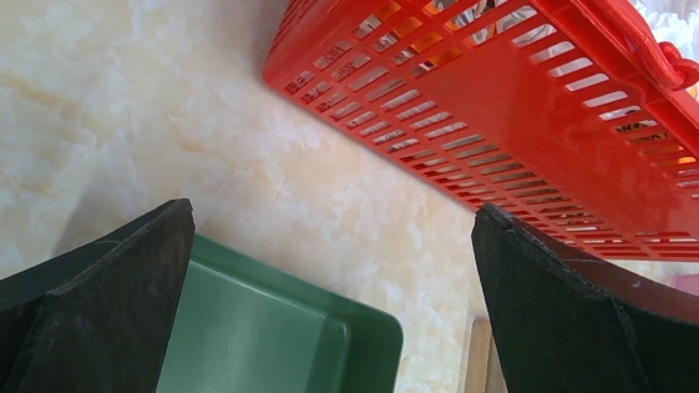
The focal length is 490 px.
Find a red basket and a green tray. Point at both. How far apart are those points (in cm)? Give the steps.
Red basket: at (571, 127), depth ≈ 29.8 cm
Green tray: at (279, 364), depth ≈ 32.8 cm
Offset across the image ≈ 24.2 cm
Depth offset = 32.8 − 29.8 = 3.0 cm
Total distance = √(offset across the image² + depth offset²) = √(24.2² + 3.0²) = 24.4 cm
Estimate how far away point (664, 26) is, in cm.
25.7
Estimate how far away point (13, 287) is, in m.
0.083
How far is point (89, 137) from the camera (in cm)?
29.9
